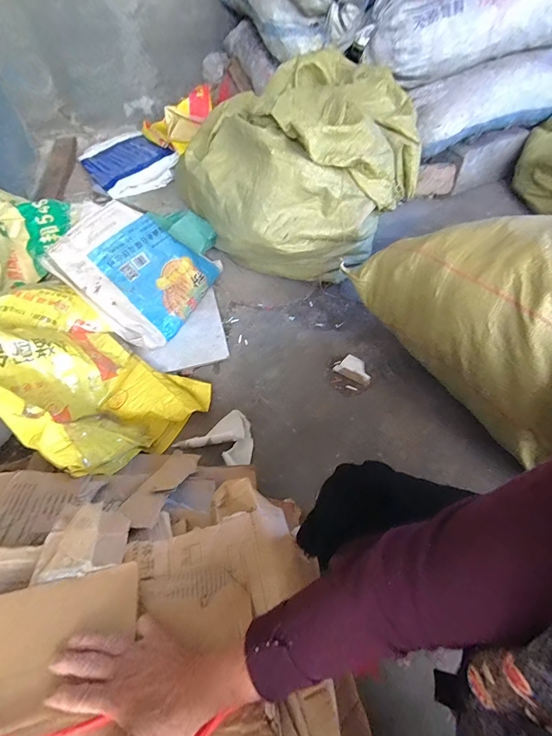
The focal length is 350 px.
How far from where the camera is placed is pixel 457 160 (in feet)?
4.87

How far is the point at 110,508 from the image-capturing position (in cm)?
58.5

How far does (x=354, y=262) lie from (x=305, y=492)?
79.4 cm

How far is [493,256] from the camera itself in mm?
708

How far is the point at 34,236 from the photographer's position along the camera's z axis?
119.4 centimetres

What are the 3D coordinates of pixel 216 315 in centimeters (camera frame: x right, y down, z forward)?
(-20.4, -17.8, 121.0)

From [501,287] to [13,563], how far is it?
91.9 cm

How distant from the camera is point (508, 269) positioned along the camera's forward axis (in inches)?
26.96

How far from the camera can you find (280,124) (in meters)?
1.04

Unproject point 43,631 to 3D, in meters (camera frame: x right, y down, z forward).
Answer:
(-0.262, 0.298, 0.399)

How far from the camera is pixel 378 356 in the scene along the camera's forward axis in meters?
1.07

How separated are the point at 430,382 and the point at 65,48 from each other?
7.636 ft

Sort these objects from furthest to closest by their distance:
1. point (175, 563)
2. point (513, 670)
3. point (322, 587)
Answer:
point (175, 563)
point (322, 587)
point (513, 670)

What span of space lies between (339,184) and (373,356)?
1.670ft

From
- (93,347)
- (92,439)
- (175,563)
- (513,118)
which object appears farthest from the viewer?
(513,118)

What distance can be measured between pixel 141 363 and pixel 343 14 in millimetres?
1412

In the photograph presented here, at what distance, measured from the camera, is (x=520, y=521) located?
23.0 centimetres

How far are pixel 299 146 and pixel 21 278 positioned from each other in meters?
1.03

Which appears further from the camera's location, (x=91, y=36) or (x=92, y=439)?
(x=91, y=36)

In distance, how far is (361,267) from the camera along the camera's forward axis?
36.91 inches

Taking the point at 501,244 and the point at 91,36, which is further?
the point at 91,36

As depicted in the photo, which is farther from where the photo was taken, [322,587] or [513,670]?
[322,587]

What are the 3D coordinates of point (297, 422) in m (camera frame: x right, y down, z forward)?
(0.059, 0.148, 0.952)
